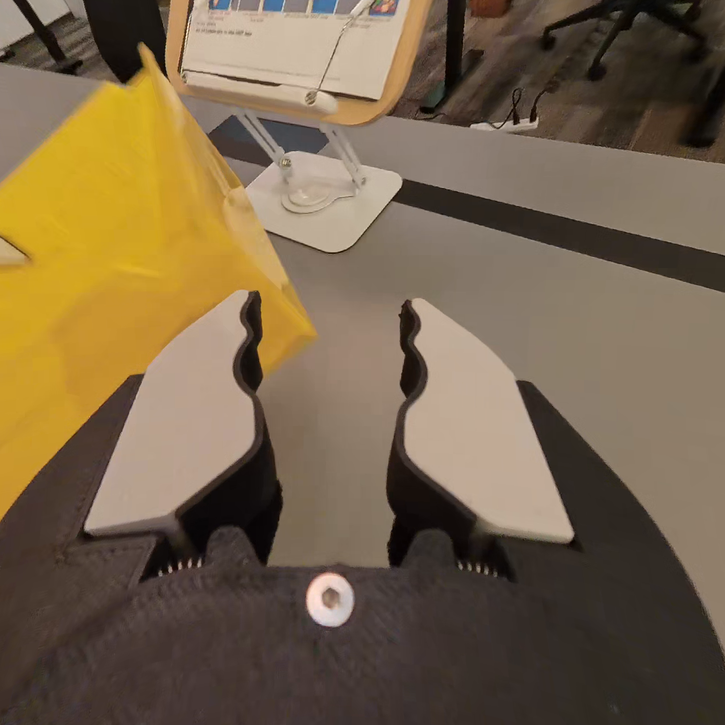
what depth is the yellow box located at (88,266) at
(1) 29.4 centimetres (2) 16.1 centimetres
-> 1
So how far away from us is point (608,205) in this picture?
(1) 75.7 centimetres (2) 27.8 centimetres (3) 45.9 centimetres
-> 3
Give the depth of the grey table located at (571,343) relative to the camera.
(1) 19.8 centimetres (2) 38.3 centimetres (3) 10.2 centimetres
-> 2
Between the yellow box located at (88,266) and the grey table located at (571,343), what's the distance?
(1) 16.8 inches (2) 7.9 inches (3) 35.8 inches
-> 1
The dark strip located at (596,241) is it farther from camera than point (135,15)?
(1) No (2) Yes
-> 1
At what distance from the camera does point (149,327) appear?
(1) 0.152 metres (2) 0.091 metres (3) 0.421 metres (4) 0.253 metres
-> 1
